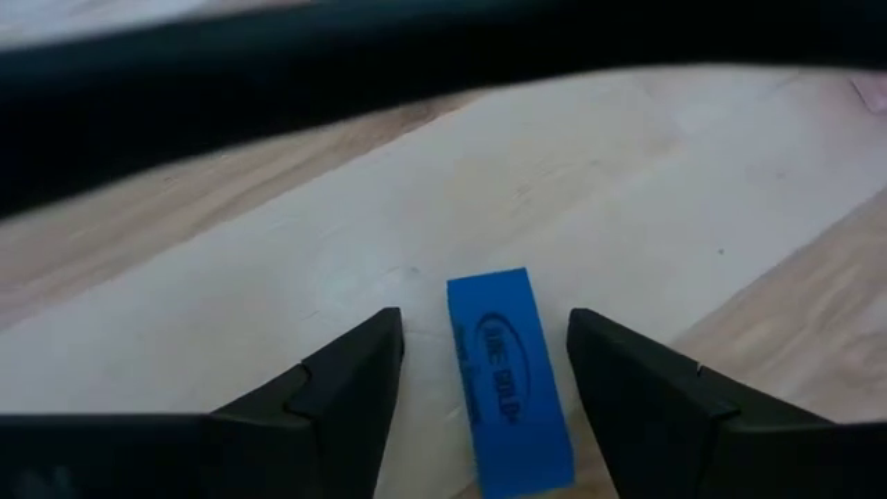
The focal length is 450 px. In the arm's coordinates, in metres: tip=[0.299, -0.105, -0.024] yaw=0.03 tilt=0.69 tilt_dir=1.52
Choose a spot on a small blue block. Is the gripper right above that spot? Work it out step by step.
Small blue block: pixel (506, 377)
Spot straight below the gripper: (488, 332)
Gap right in the image ≈ 0.001 m
Gap up in the image ≈ -0.012 m
Image right, in the arm's axes = (cos(yaw), sin(yaw)) = (cos(0.03), sin(0.03)) = (1.000, 0.030)
Image up, in the arm's axes = (-sin(yaw), cos(yaw)) = (-0.030, 1.000)
Move = gap right × image right + gap up × image up = 0.001 × (1.000, 0.030) + (-0.012) × (-0.030, 1.000) = (0.001, -0.012) m
New position = tip + move = (0.299, -0.105) + (0.001, -0.012) = (0.300, -0.117) m
Length of the move = √(0.001² + (-0.012)²) = 0.012 m
Lined up (within 0.02 m)? 0.012 < 0.02, so yes
